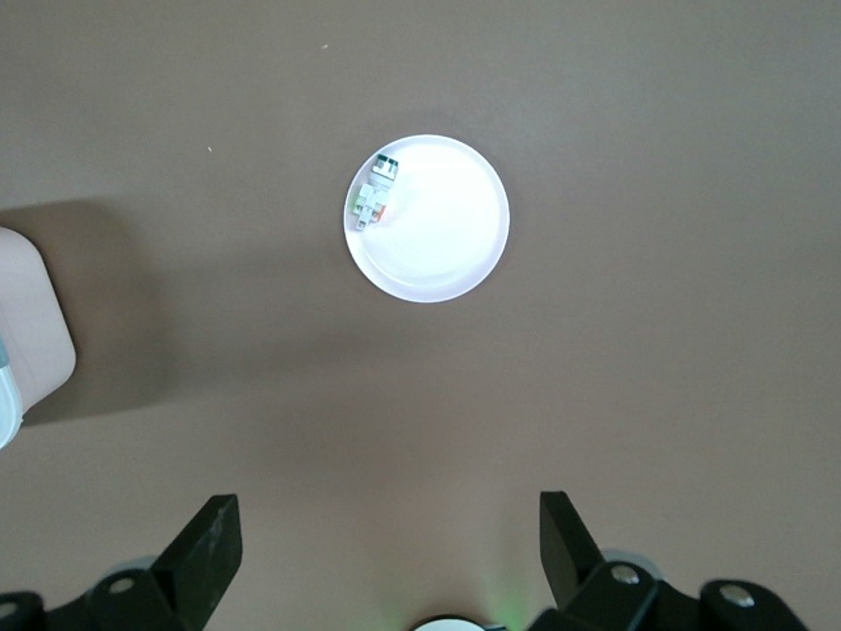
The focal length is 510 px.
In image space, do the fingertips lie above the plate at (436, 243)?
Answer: no
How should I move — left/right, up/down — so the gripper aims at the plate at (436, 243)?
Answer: 0.030m to the right and 0.095m up
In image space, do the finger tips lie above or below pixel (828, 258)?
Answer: below
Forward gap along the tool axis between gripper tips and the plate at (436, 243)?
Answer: around 0.436m
